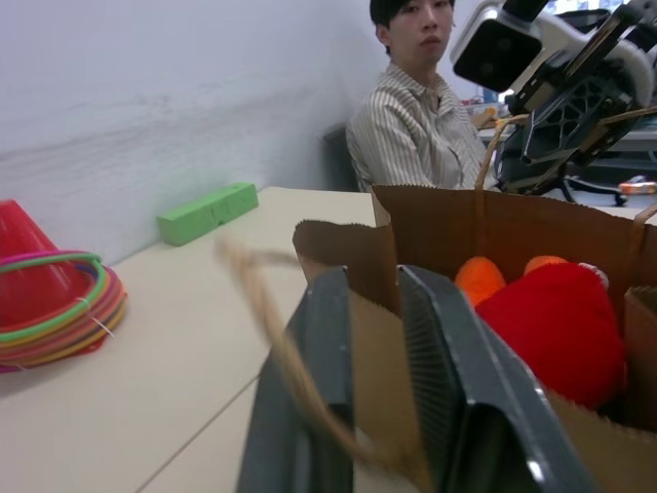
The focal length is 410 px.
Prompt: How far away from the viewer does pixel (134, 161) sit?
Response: The camera is 26.6 inches from pixel (134, 161).

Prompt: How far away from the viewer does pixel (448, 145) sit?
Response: The camera is 41.5 inches from pixel (448, 145).

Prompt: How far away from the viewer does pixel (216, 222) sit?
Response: The camera is 29.5 inches from pixel (216, 222).

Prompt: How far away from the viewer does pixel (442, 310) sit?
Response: The camera is 2.8 inches from pixel (442, 310).

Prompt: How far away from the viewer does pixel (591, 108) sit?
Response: The camera is 8.0 inches from pixel (591, 108).

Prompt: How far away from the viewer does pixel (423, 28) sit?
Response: The camera is 35.7 inches from pixel (423, 28).

